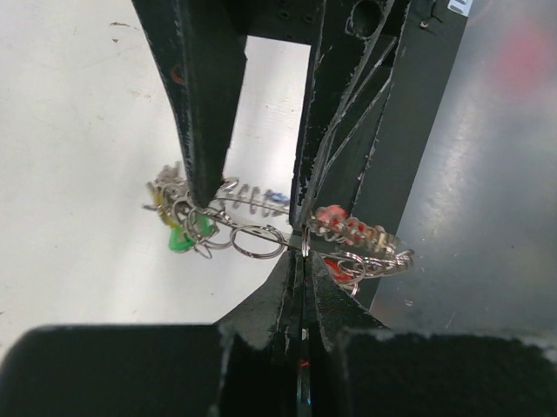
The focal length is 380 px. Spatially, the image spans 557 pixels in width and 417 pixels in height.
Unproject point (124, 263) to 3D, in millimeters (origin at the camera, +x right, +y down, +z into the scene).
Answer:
(-169, 61, 431)

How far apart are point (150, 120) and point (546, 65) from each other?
495 millimetres

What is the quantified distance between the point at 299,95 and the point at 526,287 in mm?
416

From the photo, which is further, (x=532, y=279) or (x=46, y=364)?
(x=532, y=279)

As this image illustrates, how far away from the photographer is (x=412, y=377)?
0.099ft

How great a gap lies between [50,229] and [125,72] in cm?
18.3

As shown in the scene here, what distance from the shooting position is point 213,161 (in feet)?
0.51

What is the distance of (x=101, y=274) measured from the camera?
0.43 metres

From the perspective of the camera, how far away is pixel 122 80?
1.312 feet

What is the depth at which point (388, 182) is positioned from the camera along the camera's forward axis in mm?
453

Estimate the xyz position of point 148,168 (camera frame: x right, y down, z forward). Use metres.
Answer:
(-0.139, -0.042, 0.418)

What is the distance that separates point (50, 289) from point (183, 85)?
38.7 centimetres

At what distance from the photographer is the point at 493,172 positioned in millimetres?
474

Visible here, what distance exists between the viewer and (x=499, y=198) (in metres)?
0.48

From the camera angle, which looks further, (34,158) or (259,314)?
(34,158)

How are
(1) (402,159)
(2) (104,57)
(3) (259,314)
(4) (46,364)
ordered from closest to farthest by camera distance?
1. (4) (46,364)
2. (3) (259,314)
3. (2) (104,57)
4. (1) (402,159)

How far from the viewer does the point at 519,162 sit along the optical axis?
0.48 meters

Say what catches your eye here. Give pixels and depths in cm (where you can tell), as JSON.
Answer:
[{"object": "keyring", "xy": [259, 237]}, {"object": "bare metal plate", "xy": [492, 174], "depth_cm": 47.4}]
